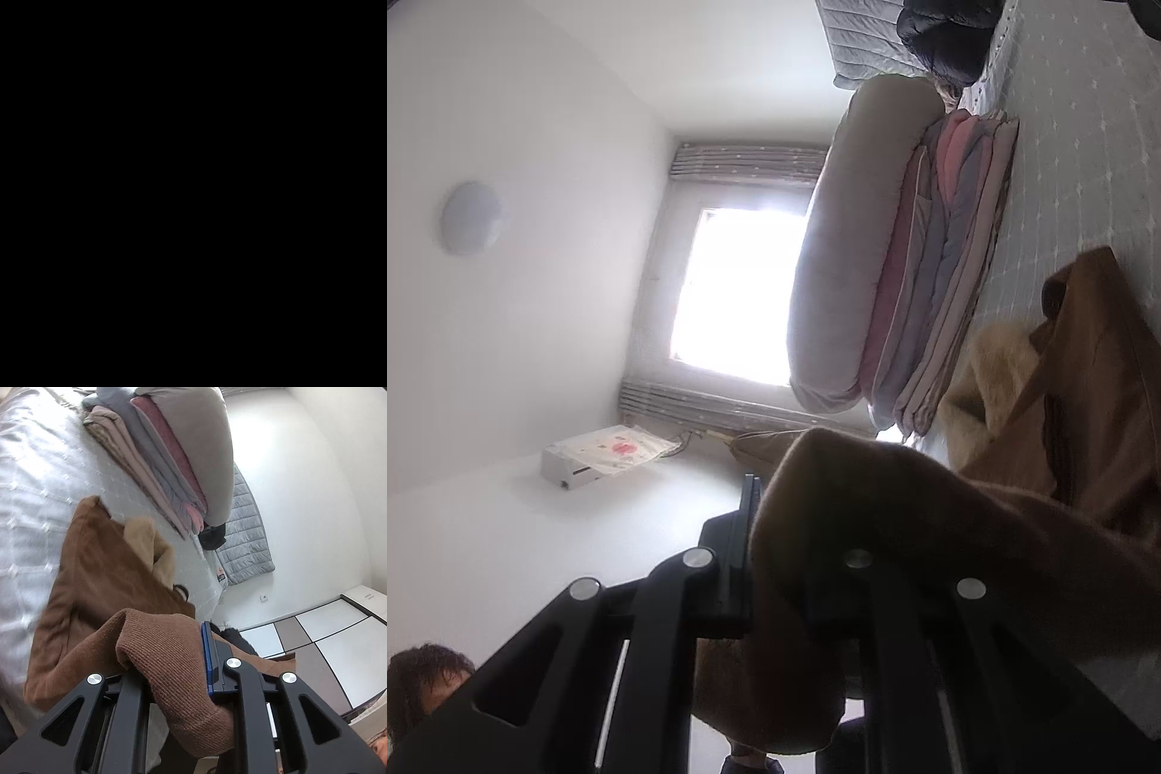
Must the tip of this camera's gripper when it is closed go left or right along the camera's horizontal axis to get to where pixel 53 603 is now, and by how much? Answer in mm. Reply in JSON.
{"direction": "left", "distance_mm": 195}

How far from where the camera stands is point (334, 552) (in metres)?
1.944

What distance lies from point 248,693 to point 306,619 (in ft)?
7.952

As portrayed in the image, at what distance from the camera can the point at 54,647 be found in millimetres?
186

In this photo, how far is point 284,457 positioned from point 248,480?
666 millimetres

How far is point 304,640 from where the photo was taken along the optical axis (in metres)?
1.600

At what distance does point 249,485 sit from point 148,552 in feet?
6.875

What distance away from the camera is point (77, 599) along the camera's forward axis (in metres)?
0.249

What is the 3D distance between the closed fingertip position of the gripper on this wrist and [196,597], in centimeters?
87.3

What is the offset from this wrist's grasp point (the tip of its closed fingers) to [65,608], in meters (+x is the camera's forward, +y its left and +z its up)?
(0.092, 0.186, -0.004)

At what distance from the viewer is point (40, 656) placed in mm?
160

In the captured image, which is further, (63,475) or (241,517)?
(241,517)

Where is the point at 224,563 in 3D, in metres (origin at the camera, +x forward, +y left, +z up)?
(2.153, -0.364, 0.199)

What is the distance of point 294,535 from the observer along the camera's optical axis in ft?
6.723

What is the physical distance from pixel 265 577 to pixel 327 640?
113.0cm

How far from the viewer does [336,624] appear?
1527 millimetres

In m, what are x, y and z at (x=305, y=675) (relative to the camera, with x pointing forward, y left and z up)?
(1.121, -0.895, -0.748)

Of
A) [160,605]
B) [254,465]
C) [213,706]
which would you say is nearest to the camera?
[213,706]

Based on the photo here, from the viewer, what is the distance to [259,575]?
224.8 cm

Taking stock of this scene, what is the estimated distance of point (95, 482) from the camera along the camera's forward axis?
16.11 inches

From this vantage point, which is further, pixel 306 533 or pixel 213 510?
pixel 306 533

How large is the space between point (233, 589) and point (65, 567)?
2230mm

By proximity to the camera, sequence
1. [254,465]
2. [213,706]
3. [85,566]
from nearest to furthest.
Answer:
[213,706]
[85,566]
[254,465]

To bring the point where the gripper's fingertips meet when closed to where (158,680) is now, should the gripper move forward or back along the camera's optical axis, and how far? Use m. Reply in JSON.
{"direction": "back", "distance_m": 0.064}

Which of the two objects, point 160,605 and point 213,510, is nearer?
point 160,605

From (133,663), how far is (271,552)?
2.358 meters

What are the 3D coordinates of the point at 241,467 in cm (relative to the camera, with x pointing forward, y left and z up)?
(201.4, -62.5, 147.6)
